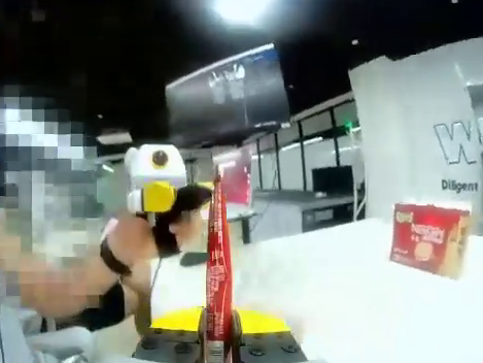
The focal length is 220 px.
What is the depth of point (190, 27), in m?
1.61
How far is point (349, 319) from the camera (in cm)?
29.0
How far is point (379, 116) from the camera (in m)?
1.97
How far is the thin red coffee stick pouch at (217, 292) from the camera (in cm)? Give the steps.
True size ~ 1.3 cm
Edges: (206, 292), (232, 292)
Apparent size = 232 - 206 = 26 px
Distance from the camera = focal length * true size / apparent size = 220 * 1.3 / 26 = 11.0 cm
